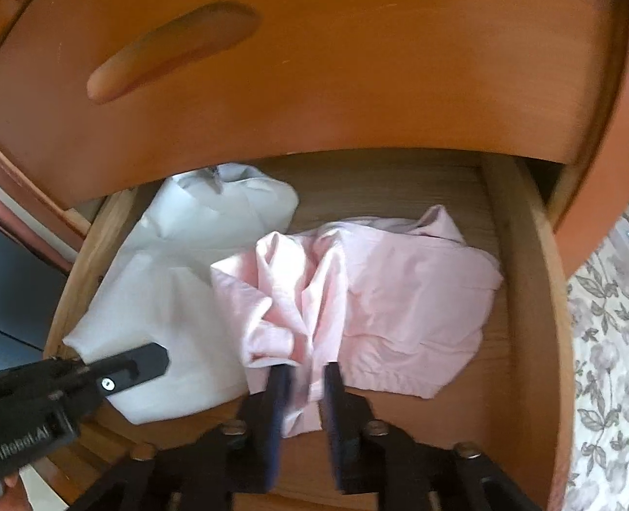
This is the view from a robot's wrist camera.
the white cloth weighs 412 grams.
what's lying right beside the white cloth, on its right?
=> a pink piece of fabric
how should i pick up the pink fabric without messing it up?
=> pinch a fold gently and lift slowly
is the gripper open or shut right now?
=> the gripper is open, with a gap between its two black jaws.
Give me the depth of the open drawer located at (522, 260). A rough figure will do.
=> 16 centimeters
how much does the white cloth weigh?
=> 412 grams
